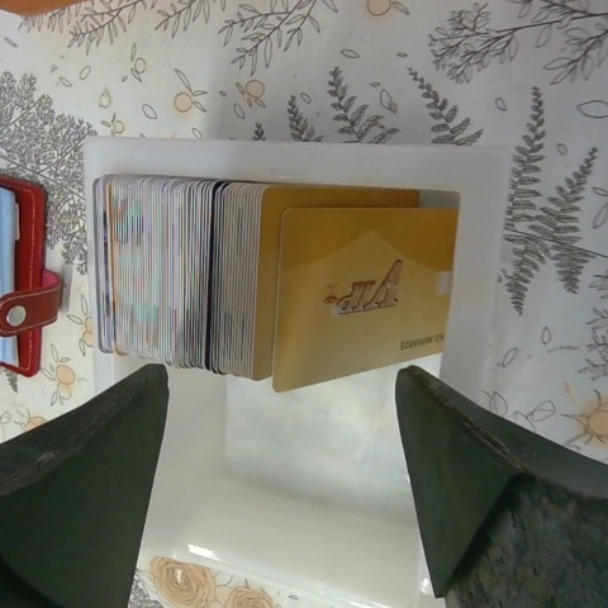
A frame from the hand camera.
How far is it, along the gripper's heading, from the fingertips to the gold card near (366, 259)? about 31 millimetres
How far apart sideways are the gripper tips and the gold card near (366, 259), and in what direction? right by 25 millimetres
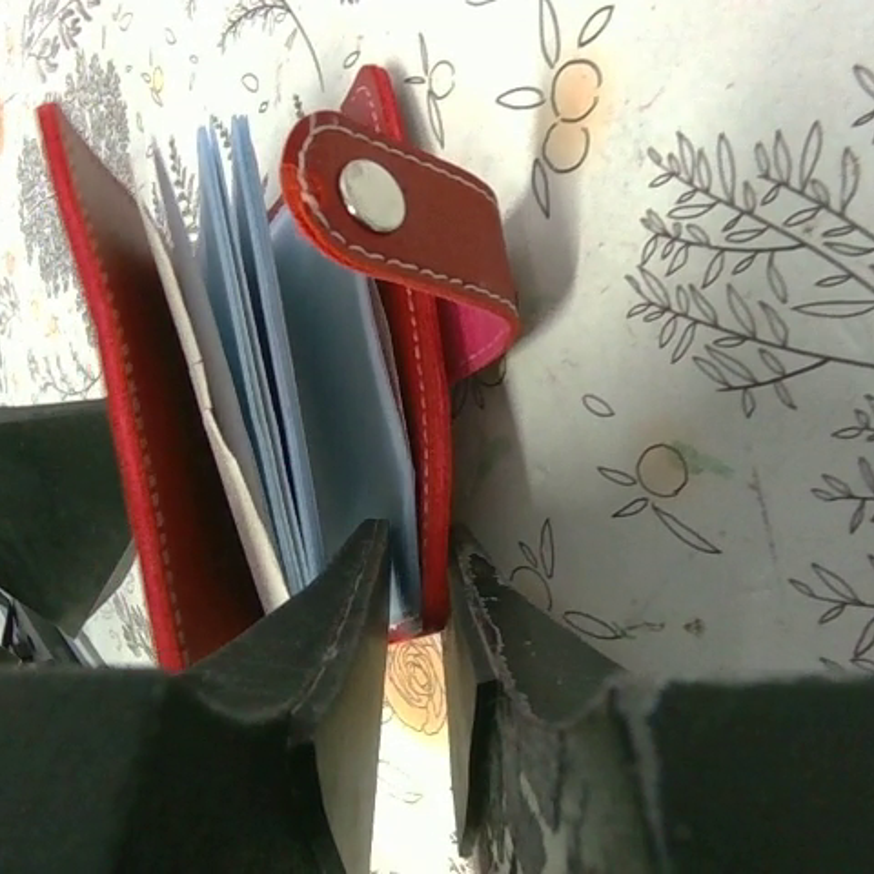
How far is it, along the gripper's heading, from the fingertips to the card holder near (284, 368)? about 9 millimetres
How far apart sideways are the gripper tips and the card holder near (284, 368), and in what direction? left by 21 millimetres
